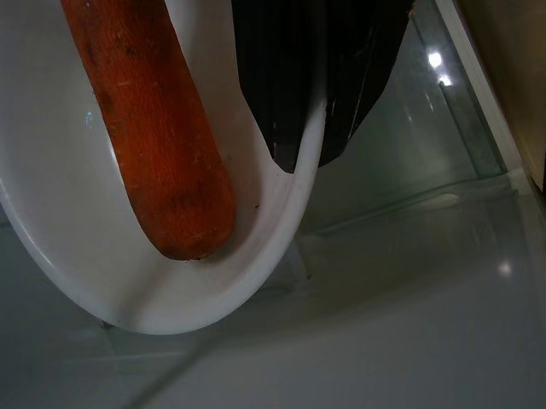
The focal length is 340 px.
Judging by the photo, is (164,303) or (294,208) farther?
(164,303)

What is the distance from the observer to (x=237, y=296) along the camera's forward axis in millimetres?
92

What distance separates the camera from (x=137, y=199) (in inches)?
4.49

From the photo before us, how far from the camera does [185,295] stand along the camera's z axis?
0.120 m

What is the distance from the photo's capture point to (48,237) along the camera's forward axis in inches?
5.63

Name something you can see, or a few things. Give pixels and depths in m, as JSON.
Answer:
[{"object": "carrot", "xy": [146, 128], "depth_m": 0.107}]

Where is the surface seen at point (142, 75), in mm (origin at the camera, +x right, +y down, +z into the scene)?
(-42, -43, 106)

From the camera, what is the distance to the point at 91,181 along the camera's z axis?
0.537 feet

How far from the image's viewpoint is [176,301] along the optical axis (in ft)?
0.387

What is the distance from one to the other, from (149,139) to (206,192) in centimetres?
2.5

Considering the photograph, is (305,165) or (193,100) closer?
(305,165)

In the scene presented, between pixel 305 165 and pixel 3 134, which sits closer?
pixel 305 165

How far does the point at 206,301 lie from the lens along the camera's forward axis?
105 millimetres

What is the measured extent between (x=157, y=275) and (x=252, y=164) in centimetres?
5.9

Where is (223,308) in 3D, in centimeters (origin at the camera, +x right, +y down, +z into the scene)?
(-1.4, 2.8, 9.6)

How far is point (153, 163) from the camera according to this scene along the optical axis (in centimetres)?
10.8

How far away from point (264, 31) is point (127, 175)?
0.074 metres

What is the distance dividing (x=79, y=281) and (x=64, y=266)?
0.011 meters
